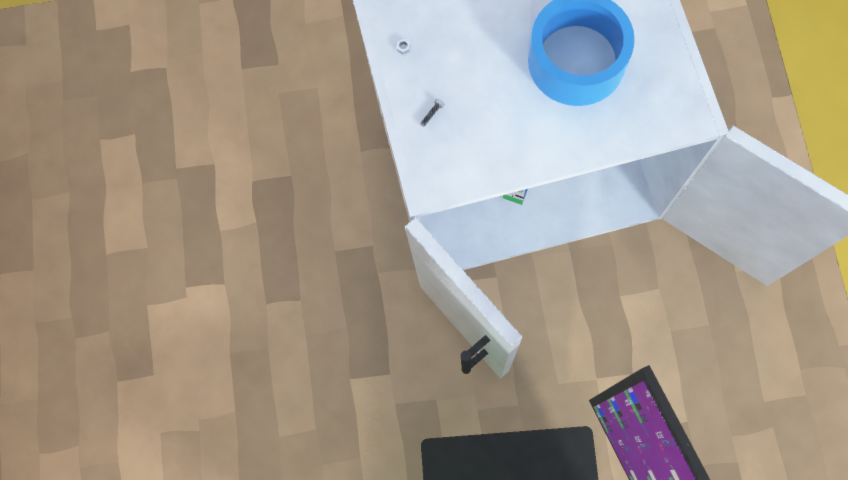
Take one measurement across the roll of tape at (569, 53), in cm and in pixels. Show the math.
True size ≈ 9.5 cm
Opposite edges: (529, 53), (632, 53)
Apparent size = 632 − 529 = 103 px
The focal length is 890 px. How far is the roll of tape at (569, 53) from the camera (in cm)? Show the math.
Distance = focal length × true size / apparent size = 890 × 9.5 / 103 = 82.1 cm
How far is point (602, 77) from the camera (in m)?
0.826
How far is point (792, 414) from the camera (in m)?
1.073
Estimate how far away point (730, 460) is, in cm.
106.3
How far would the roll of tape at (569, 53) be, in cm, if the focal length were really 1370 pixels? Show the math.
Distance = focal length × true size / apparent size = 1370 × 9.5 / 103 = 126.4 cm
